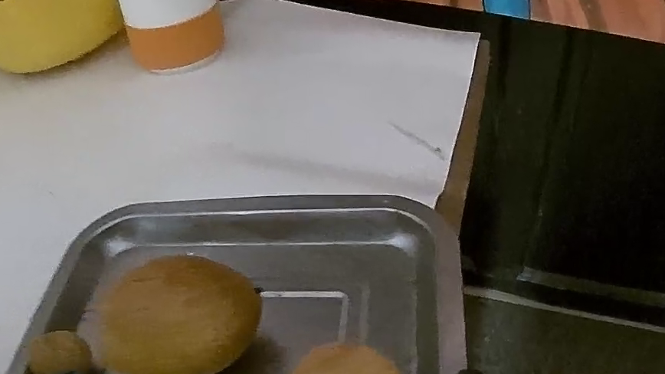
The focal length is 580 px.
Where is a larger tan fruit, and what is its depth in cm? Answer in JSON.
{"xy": [177, 319], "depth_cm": 21.8}
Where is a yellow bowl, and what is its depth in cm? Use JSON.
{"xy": [62, 18], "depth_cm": 42.7}
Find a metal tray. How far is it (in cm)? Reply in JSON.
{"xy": [368, 270], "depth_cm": 27.4}
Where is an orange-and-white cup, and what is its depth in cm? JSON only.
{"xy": [168, 1], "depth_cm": 40.0}
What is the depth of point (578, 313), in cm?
92.7
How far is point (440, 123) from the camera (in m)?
0.359
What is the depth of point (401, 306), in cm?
25.6
